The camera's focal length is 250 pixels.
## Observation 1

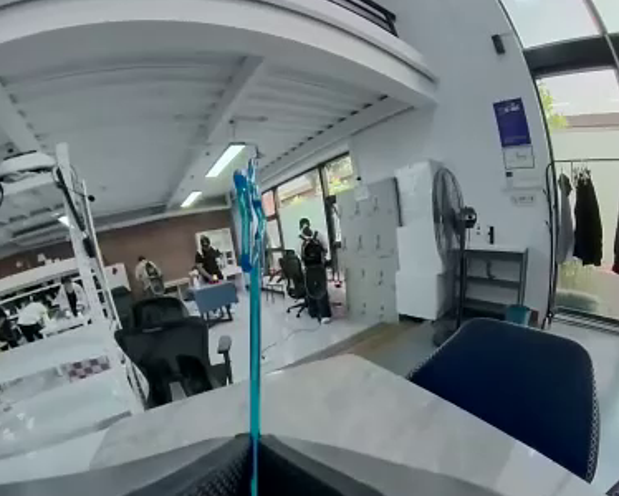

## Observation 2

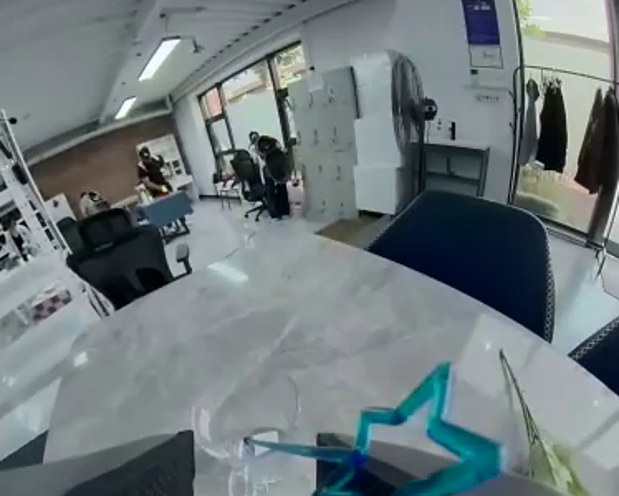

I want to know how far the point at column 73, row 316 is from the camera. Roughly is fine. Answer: Roughly 119 cm
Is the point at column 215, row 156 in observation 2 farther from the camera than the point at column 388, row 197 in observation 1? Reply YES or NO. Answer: YES
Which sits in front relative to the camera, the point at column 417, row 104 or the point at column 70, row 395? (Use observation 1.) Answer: The point at column 70, row 395
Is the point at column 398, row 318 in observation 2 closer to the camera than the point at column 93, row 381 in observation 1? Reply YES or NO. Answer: YES
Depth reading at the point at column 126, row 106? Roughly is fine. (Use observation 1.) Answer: Roughly 210 cm
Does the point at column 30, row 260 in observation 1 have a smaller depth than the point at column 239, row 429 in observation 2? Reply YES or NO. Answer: NO
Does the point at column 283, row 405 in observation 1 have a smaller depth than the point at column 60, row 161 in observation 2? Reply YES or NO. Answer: YES
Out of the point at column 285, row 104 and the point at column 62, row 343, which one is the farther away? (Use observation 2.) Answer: The point at column 285, row 104
